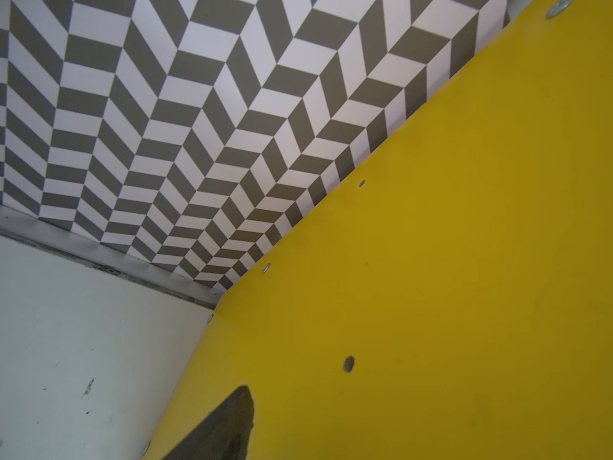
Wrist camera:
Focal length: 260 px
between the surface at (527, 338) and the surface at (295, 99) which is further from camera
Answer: I think the surface at (295, 99).
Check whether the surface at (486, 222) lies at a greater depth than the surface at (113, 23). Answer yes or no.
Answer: No
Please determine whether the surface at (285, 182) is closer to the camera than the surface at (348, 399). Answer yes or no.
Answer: No
